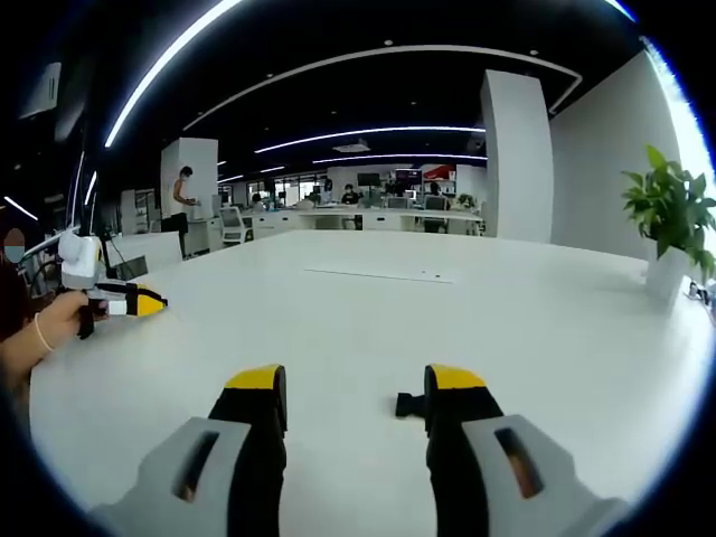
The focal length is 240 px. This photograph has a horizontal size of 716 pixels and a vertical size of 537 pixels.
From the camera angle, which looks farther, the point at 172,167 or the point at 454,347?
the point at 172,167

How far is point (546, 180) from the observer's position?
194.7 centimetres

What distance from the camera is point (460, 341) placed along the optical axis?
232 millimetres

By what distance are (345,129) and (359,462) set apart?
17.014ft

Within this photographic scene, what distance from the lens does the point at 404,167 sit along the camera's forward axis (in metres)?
4.655

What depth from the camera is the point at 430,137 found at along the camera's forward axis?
4.287 metres

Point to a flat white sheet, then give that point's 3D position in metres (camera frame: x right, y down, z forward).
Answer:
[380, 273], at (0.048, 0.013, 0.473)

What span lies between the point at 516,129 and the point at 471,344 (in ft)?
9.506

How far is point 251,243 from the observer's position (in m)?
0.887

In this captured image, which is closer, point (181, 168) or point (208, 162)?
point (181, 168)

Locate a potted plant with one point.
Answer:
[671,213]

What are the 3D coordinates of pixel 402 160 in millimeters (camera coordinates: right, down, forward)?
(959, -2259, 4612)

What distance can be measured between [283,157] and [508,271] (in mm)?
5387

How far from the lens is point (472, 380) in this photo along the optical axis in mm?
86

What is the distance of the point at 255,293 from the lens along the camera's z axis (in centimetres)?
37.1

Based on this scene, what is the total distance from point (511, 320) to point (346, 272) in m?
0.323

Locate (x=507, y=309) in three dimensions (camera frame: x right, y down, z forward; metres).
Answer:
(0.220, 0.062, 0.293)

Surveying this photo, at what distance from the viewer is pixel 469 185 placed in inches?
172.69

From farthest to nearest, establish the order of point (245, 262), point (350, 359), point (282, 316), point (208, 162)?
1. point (208, 162)
2. point (245, 262)
3. point (282, 316)
4. point (350, 359)
